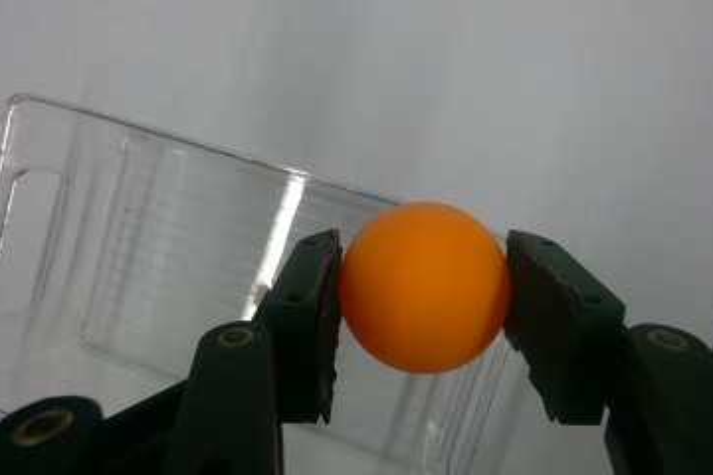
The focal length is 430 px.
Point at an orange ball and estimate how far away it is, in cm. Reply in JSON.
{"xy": [424, 270], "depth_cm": 7.8}
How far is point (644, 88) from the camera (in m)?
0.238
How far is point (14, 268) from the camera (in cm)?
30.2
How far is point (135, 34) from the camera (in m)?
0.280
